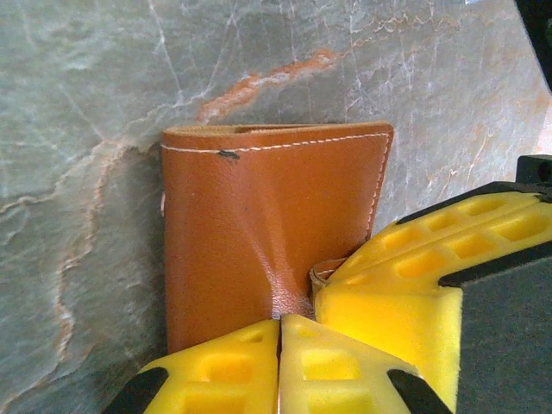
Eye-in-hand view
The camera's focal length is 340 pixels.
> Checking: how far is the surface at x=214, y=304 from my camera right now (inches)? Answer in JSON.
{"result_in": 3.0}
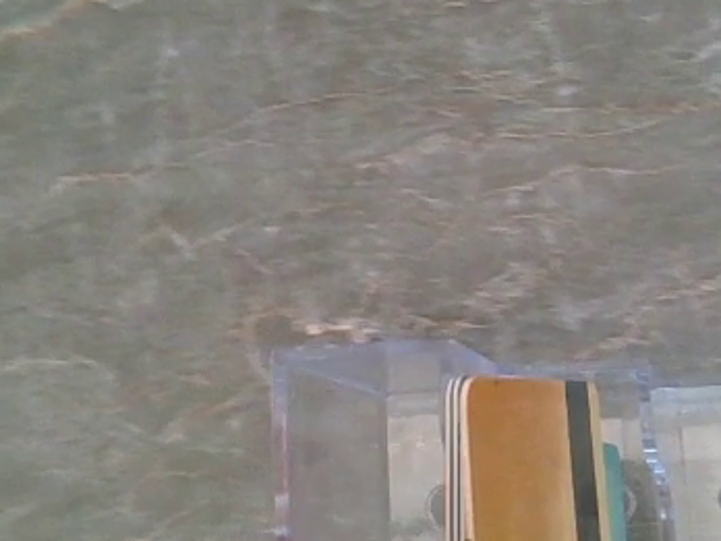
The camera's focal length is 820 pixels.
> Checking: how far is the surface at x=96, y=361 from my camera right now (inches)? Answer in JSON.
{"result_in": 9.3}
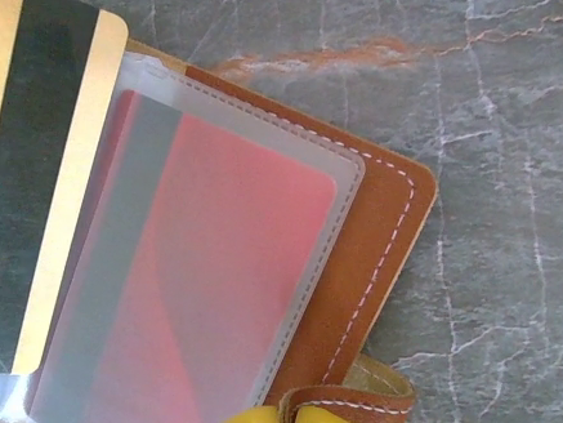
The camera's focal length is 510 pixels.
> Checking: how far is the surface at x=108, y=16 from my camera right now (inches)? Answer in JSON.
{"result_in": 3.9}
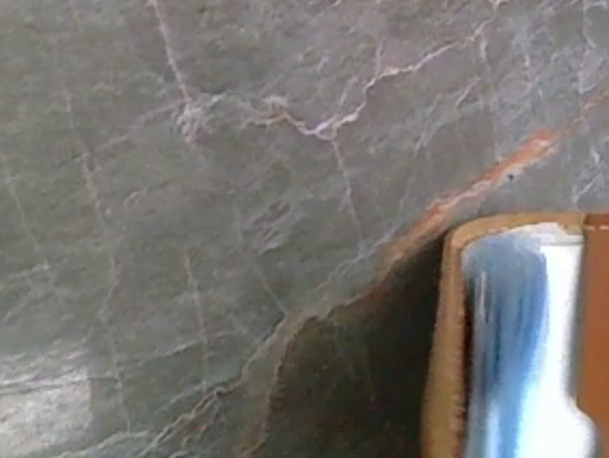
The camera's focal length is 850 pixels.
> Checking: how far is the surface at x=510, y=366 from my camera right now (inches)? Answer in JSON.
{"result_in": 5.9}
